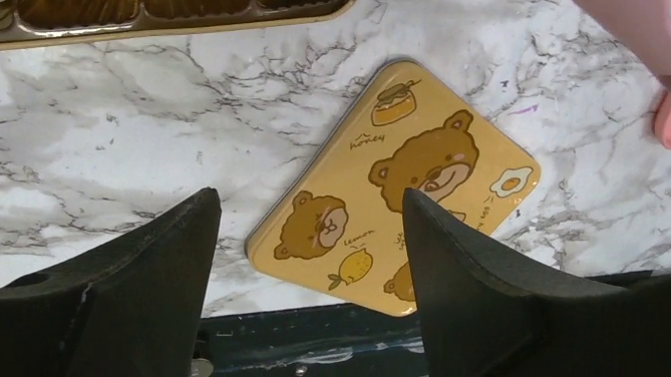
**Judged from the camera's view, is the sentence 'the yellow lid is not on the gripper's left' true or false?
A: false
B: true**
B: true

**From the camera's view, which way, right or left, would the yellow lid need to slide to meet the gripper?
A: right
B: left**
B: left

